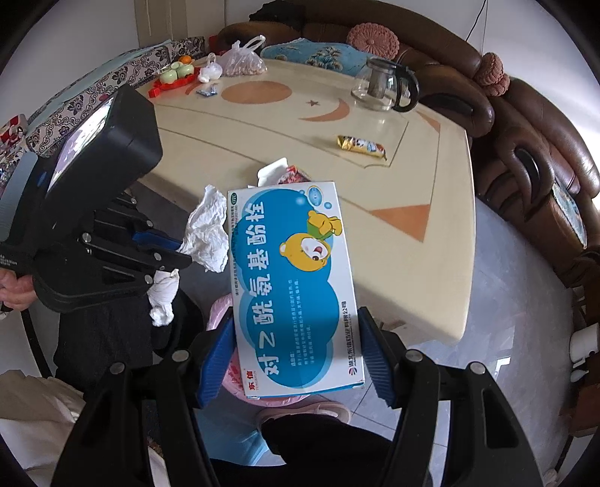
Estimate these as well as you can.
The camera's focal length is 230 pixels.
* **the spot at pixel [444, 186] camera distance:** 41 cm
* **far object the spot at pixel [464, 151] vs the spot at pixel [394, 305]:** The spot at pixel [464, 151]
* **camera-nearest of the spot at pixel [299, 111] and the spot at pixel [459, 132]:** The spot at pixel [299, 111]
